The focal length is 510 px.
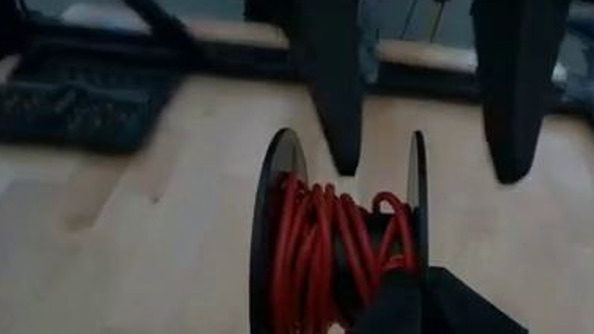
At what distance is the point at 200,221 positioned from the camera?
44.0 cm

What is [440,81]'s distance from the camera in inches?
25.93

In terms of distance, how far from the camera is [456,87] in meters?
0.650

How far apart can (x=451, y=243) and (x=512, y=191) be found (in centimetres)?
11.4

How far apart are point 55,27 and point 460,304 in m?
0.704

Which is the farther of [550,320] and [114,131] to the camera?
[114,131]

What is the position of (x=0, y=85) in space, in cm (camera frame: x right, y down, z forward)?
(-28.9, -7.9, 55.6)

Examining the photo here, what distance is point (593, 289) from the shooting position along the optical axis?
15.39 inches

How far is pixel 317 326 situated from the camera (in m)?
0.116

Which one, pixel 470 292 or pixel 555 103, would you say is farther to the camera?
pixel 555 103

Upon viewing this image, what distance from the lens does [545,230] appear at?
0.448 m

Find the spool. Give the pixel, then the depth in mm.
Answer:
(337, 270), 117 mm

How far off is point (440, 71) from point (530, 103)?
23.71 inches

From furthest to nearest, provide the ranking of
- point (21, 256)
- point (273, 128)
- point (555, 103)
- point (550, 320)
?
1. point (555, 103)
2. point (273, 128)
3. point (21, 256)
4. point (550, 320)

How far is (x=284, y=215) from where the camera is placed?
11.9 cm

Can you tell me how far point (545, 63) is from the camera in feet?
0.362

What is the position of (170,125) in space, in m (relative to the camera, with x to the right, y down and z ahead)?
(-0.128, -0.042, 0.558)

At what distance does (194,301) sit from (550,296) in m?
0.275
